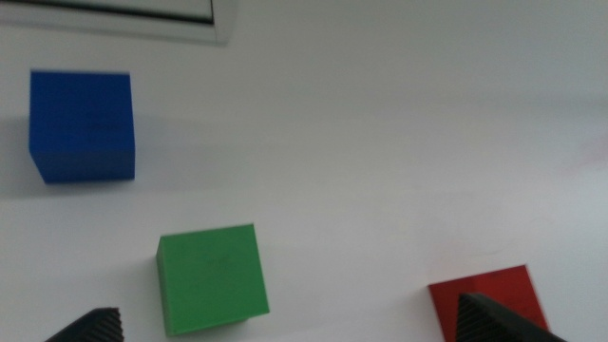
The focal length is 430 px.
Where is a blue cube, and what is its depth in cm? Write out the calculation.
Position in the image: (81, 108)
Endpoints: (82, 72), (82, 180)
Size in pixels = 180 - 72 = 108 px
True size: about 6.4 cm
Depth = focal length * true size / size in pixels = 430 * 6.4 / 108 = 25.5 cm
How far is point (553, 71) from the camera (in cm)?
42.4
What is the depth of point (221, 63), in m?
0.323
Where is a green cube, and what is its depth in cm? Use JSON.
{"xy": [207, 259], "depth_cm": 22.8}
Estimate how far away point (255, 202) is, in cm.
29.4
